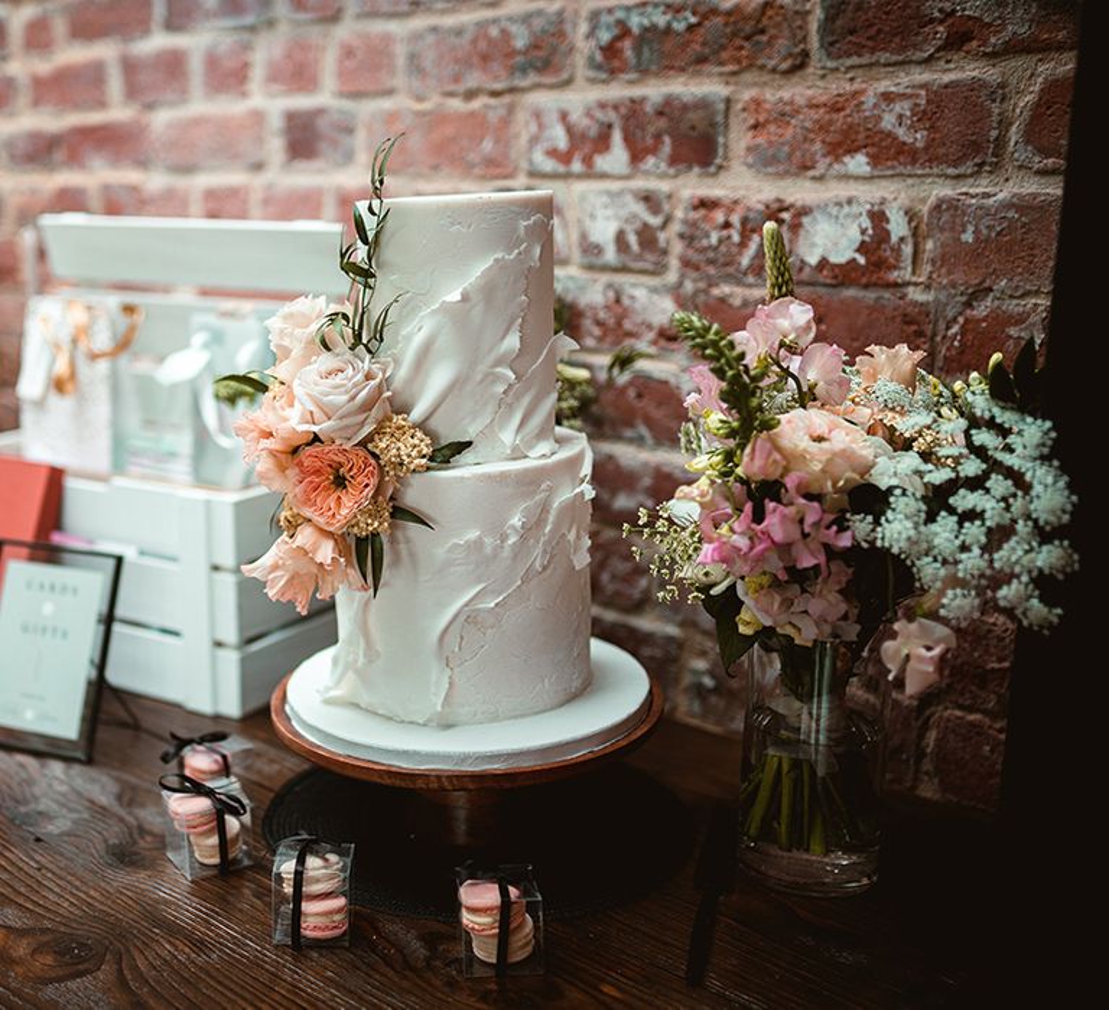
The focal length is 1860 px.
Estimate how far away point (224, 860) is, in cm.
145.6
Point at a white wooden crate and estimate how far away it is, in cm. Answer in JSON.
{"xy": [169, 521], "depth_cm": 174.3}
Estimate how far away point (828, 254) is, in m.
1.589
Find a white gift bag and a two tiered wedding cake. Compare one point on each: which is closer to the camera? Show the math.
White gift bag: pixel (72, 378), depth: about 187.9 cm
Two tiered wedding cake: pixel (435, 495), depth: about 141.6 cm
Depths: 141.6 < 187.9
Answer: two tiered wedding cake
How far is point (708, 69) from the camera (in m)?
1.631
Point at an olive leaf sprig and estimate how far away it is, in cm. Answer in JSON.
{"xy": [363, 266], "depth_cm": 141.8}
